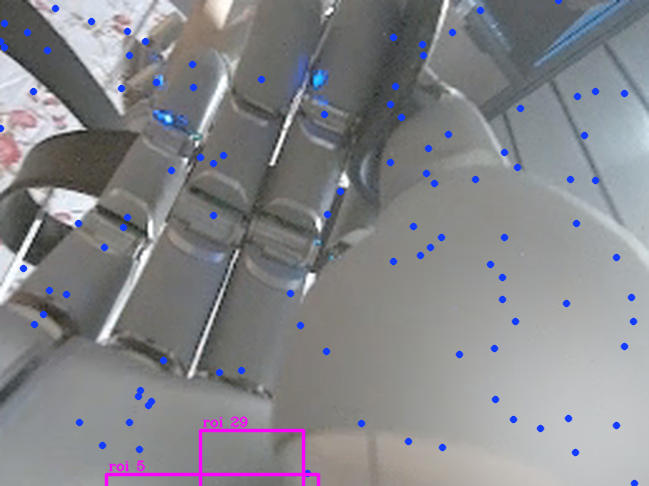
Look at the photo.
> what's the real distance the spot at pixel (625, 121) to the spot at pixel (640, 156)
0.6 ft
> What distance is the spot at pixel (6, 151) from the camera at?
2.4 ft
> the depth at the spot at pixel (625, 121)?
6.2 ft
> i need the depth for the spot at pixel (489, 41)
7.3 ft
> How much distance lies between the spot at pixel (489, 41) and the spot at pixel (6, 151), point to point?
6.3 ft
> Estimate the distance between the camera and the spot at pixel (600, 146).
6.2 ft
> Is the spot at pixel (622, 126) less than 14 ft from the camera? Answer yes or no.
yes
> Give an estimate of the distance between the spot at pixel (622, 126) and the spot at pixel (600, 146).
0.3 ft
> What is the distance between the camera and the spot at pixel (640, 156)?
5.8 ft
